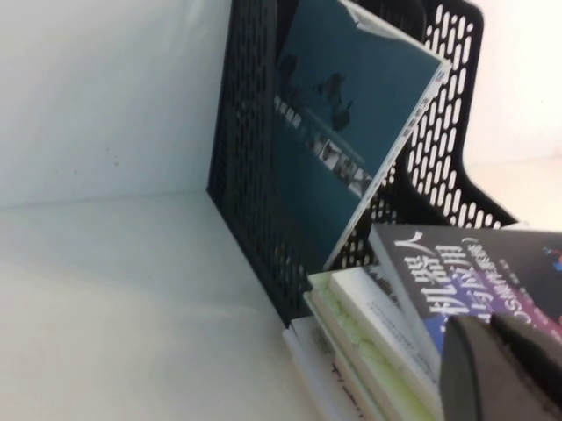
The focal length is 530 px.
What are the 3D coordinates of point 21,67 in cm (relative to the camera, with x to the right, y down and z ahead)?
(-23.7, -13.9, 49.4)

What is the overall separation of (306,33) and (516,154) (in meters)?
0.540

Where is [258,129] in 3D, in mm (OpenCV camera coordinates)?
(-18, -86, 514)

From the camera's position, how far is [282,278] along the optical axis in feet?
1.668

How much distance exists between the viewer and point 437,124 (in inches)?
24.22

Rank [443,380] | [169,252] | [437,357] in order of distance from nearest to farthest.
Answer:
[443,380] < [437,357] < [169,252]

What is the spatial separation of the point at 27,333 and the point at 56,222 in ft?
0.504

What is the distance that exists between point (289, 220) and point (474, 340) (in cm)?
38.8

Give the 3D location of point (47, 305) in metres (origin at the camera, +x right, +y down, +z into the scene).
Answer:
(-0.211, 0.081, 0.492)

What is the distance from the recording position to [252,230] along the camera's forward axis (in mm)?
561

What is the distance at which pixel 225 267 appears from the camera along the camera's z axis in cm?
57.7

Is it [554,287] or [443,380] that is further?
[554,287]

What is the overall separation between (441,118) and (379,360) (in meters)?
0.348

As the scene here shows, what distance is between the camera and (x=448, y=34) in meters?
0.572

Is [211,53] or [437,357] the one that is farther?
[211,53]

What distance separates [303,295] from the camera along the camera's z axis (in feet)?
1.427

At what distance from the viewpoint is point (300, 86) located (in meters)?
0.532

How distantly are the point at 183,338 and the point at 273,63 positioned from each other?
26.3cm

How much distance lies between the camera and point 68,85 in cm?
52.4

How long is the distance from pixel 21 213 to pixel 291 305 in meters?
0.315

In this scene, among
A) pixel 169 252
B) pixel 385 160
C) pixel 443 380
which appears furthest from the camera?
pixel 169 252

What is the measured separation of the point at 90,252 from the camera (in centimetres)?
55.7

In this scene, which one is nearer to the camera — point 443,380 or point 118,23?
point 443,380
